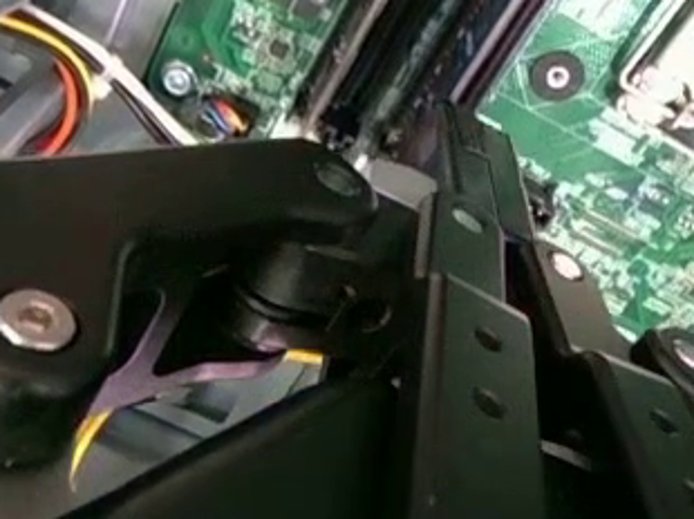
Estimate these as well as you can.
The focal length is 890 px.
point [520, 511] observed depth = 0.074 metres
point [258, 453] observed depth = 0.078 metres
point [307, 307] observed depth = 0.115 metres
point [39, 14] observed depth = 0.182 metres
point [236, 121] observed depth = 0.202 metres
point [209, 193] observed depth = 0.103 metres
